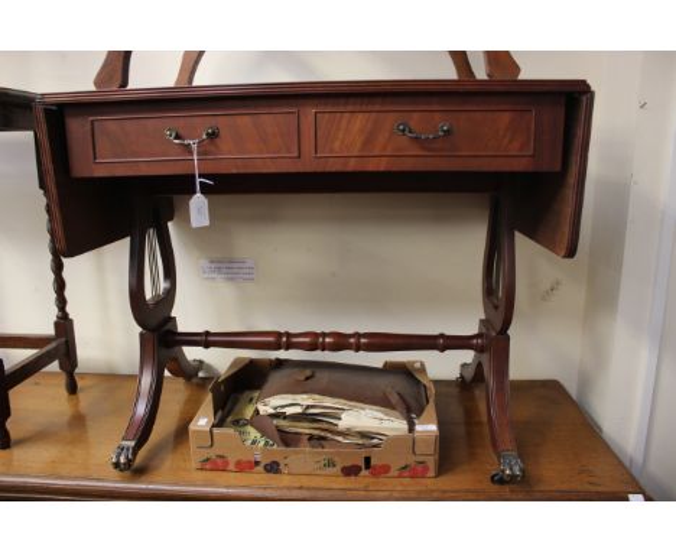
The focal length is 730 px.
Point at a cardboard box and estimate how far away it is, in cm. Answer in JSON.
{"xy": [311, 458], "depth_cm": 137.4}
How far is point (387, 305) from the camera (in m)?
1.789
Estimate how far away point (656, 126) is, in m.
1.427
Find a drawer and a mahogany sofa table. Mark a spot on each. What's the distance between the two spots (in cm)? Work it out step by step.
Drawer: pixel (447, 135), depth: about 124.8 cm
Mahogany sofa table: pixel (317, 153), depth: about 126.5 cm
Offset in the image plane: about 22.4 cm
Depth offset = 126.5 - 124.8 = 1.7 cm
Straight-line distance = sqrt(offset in the image plane^2 + depth offset^2) = sqrt(22.4^2 + 1.7^2) = 22.5 cm
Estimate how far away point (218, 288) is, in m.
1.812
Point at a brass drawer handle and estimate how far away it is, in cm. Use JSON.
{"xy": [419, 136], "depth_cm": 123.9}
